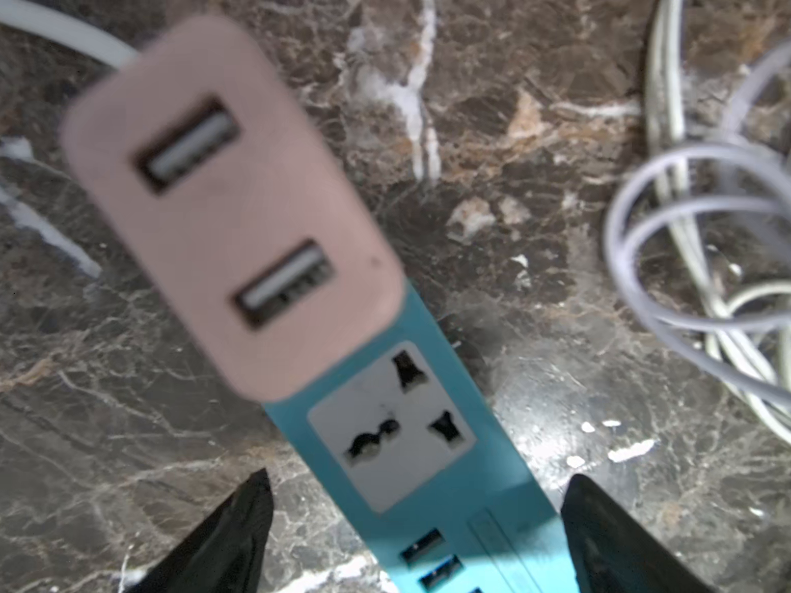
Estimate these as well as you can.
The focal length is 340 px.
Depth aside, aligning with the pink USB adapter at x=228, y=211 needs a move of 2.1 cm to the left and 7.8 cm up.
